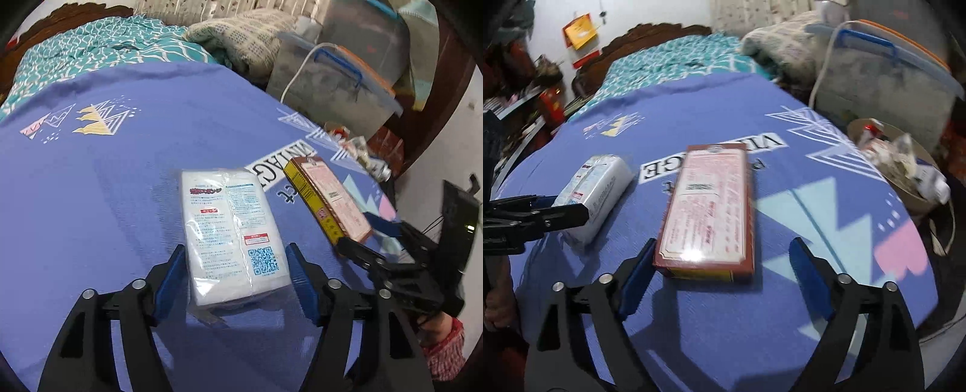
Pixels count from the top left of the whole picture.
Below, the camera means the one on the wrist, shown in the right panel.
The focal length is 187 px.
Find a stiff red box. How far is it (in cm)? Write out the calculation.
Location: (709, 211)
Endpoints: (667, 212), (752, 211)
Span in the image = sqrt((752 - 667)^2 + (212 - 211)^2) = 85 px
Physical span ≈ 5.5 cm
Distance = focal length * physical span / span in the image = 187 * 5.5 / 85 = 12.1 cm
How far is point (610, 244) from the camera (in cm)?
12.5
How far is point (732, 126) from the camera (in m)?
0.228
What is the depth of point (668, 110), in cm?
31.7
